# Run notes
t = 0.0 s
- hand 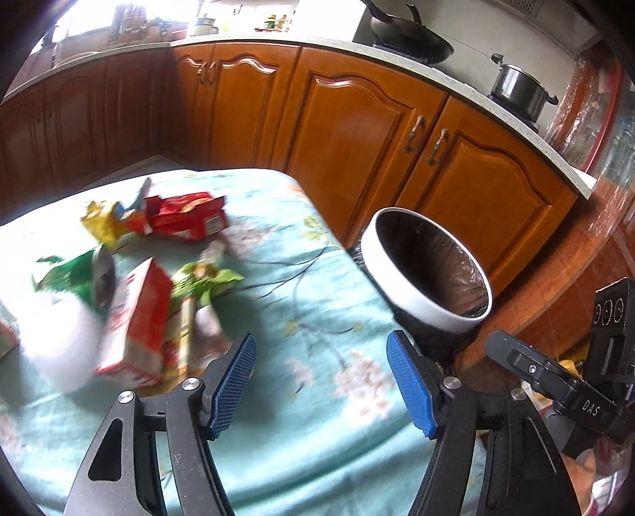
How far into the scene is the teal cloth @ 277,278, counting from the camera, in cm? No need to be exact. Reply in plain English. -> I'd estimate 22 centimetres.
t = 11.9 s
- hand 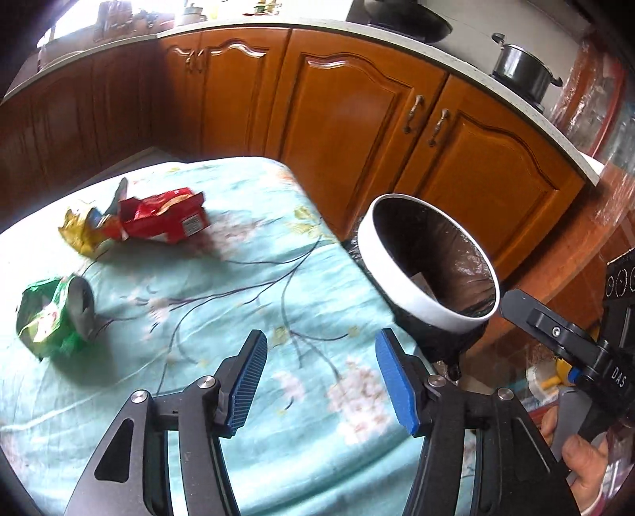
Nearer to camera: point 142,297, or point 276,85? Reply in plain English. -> It's point 142,297.
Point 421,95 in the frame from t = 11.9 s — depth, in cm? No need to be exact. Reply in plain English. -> Estimated at 44 centimetres.
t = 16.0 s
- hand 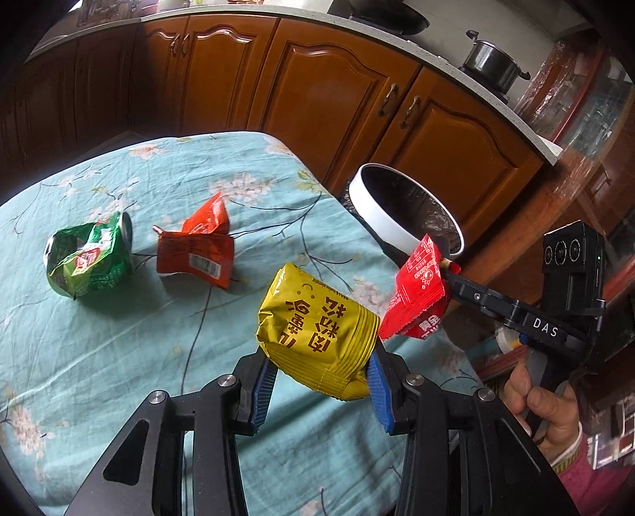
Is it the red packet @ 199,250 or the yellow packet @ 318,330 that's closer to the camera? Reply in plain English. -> The yellow packet is closer.
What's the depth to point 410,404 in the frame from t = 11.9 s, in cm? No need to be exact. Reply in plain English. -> About 7 centimetres from the camera.
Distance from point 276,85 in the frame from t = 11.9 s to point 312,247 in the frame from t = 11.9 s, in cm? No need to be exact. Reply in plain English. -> That's roughly 64 centimetres.
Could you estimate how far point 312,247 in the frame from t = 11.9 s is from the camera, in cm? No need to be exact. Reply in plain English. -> Its depth is about 23 centimetres.
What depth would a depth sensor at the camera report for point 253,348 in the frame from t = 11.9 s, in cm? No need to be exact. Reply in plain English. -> Looks like 10 centimetres.
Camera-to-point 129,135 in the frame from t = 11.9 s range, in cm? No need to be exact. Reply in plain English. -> About 86 centimetres from the camera.
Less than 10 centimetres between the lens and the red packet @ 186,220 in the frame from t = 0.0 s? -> No
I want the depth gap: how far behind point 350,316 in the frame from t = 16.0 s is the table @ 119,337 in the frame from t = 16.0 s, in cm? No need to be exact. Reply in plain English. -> 3 centimetres.
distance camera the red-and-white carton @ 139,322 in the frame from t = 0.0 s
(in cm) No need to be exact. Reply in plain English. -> 12 centimetres, roughly.
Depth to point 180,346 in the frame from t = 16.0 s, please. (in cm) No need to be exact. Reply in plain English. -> Somewhere near 16 centimetres.
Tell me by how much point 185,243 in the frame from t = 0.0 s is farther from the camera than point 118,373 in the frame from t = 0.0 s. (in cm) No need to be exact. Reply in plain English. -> My estimate is 13 centimetres.
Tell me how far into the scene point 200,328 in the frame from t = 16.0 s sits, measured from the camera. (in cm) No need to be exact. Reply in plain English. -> The camera is 17 centimetres from point 200,328 in the frame from t = 16.0 s.
